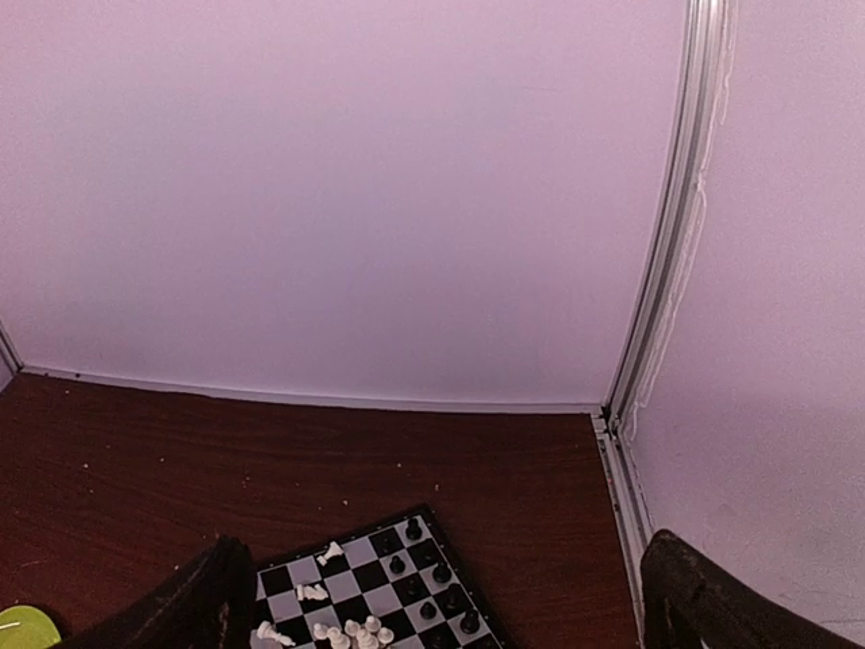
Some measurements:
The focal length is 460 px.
Query: What's the tool-frame vertical offset between the gripper's line and the board seen at (x=358, y=580) in millimetres?
Result: 326mm down
Query: Is the board seen at (x=358, y=580) to the gripper's left or to its right?
Result: Left
Query: From the tips of the fingers, how far forward along the approach axis is the board seen at (x=358, y=580) in millimetres?
Result: Around 213mm
